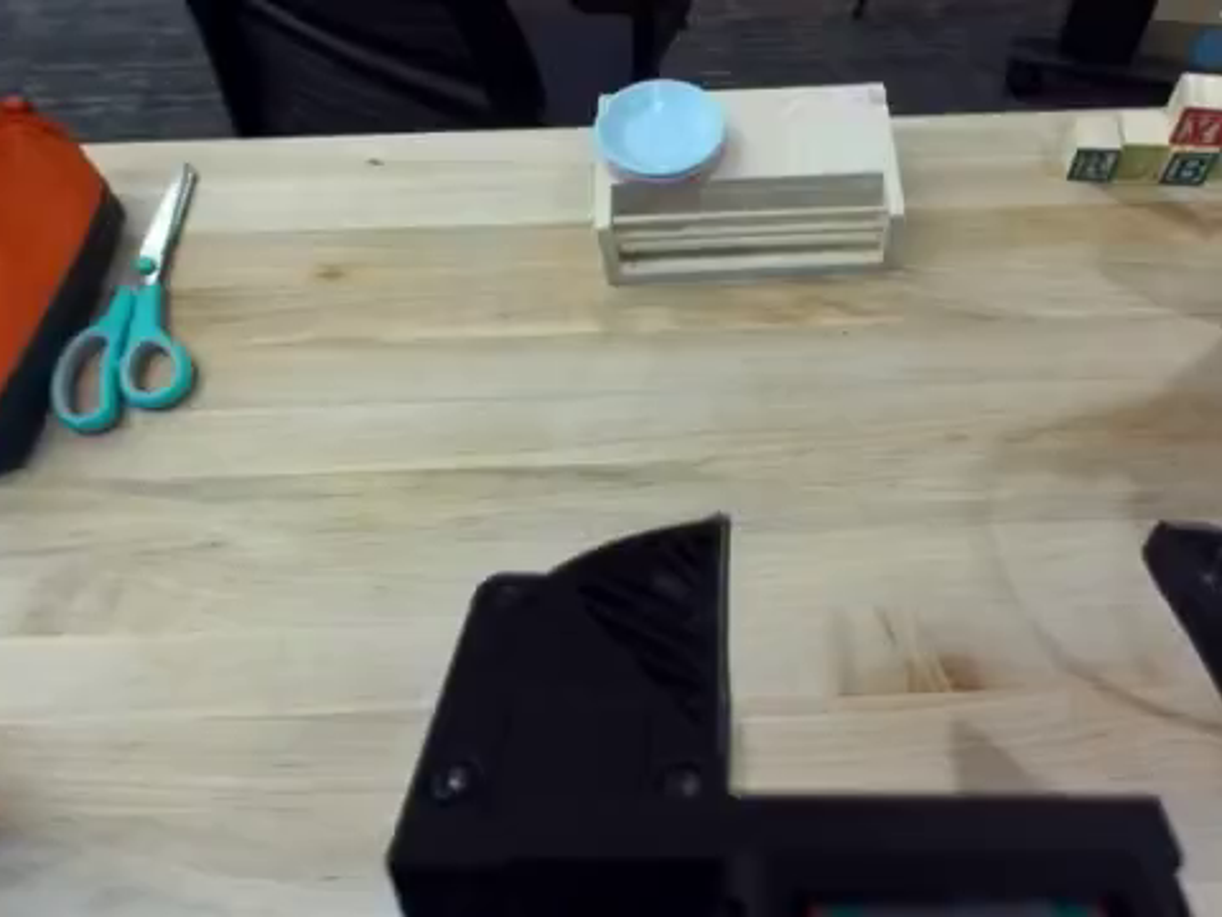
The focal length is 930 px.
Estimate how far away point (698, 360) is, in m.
0.565
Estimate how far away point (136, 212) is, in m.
0.629
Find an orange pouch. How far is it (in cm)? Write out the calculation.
Pixel: (24, 215)
Edges: (24, 103), (24, 459)
Size in pixels = 459 - 103 = 356 px
True size ~ 22.1 cm
Distance from the camera = focal length * true size / size in pixels = 930 * 22.1 / 356 = 57.7 cm
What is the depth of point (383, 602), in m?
0.497
